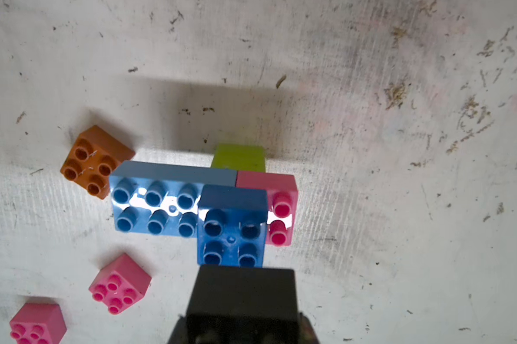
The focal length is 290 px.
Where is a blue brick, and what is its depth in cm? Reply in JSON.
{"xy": [155, 192], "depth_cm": 14.4}
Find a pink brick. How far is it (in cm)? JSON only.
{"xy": [118, 288], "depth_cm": 22.3}
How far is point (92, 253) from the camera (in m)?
0.234
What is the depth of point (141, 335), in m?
0.267
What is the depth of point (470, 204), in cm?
21.3
